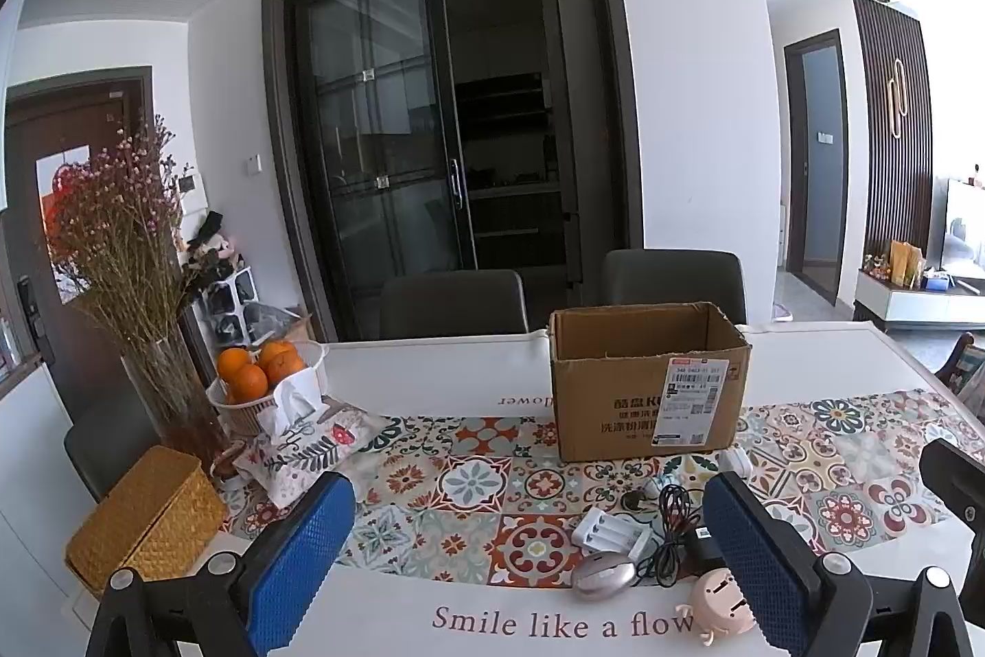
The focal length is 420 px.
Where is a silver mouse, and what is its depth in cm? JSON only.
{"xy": [600, 574], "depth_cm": 34.9}
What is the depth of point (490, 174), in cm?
342.6
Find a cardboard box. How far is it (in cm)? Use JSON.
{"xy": [645, 379], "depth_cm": 46.1}
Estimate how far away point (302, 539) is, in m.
0.080
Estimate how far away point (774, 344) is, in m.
0.746
